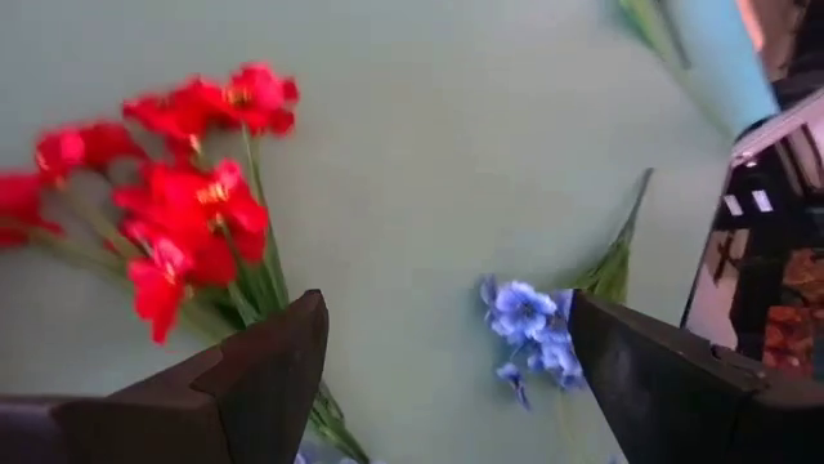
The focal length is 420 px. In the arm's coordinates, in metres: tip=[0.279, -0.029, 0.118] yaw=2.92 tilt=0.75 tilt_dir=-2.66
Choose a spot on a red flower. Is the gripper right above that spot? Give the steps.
Red flower: at (61, 146)
Where the gripper would land: (293, 295)
Offset right in the picture ≈ -0.097 m
Offset up in the picture ≈ 0.060 m
Picture right, in the arm's axes = (cos(yaw), sin(yaw)) = (cos(2.92), sin(2.92)) = (-0.976, 0.220)
Picture up, in the arm's axes = (-sin(yaw), cos(yaw)) = (-0.220, -0.976)
Move = offset right · picture right + offset up · picture up = -0.097 · (-0.976, 0.220) + 0.060 · (-0.220, -0.976) = (0.081, -0.080) m
New position = tip + move = (0.279, -0.029) + (0.081, -0.080) = (0.360, -0.109) m
Distance to move = √(0.081² + (-0.080)²) = 0.114 m
Lined up (within 0.02 m)? 0.114 ≥ 0.02, so no
